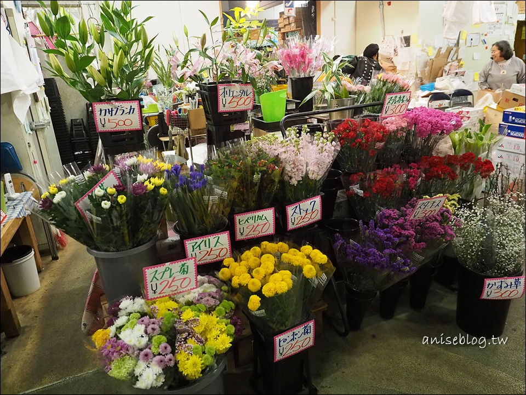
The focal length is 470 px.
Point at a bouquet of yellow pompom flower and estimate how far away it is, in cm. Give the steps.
Pixel: (278, 283)
Edge pixels: (221, 279), (331, 274)
Apparent size = sqrt((331 - 221)**2 + (279 - 274)**2) = 110 px
Actual size ~ 37.9 cm
Depth = focal length * actual size / apparent size = 470 * 37.9 / 110 = 161.9 cm
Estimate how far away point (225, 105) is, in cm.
187.2
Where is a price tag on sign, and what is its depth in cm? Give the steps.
Pixel: (170, 278)
Edge pixels: (144, 287), (196, 270)
Apparent size = sqrt((196 - 144)**2 + (287 - 270)**2) = 55 px
Actual size ~ 17.9 cm
Depth = focal length * actual size / apparent size = 470 * 17.9 / 55 = 153.0 cm
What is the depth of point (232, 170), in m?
1.705
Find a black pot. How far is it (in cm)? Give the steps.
Pixel: (478, 307)
Edge pixels: (460, 264), (492, 336)
Apparent size = sqrt((492 - 460)**2 + (336 - 264)**2) = 79 px
Actual size ~ 35.6 cm
Depth = focal length * actual size / apparent size = 470 * 35.6 / 79 = 211.8 cm
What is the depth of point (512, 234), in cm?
204.1
